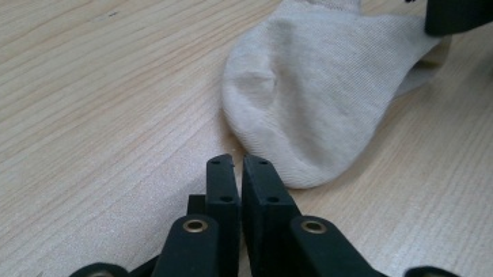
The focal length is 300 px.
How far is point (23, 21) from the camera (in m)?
0.17
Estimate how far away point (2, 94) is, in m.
0.14
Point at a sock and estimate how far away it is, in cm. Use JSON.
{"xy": [321, 87], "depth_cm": 12.0}
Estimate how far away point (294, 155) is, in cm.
11.8
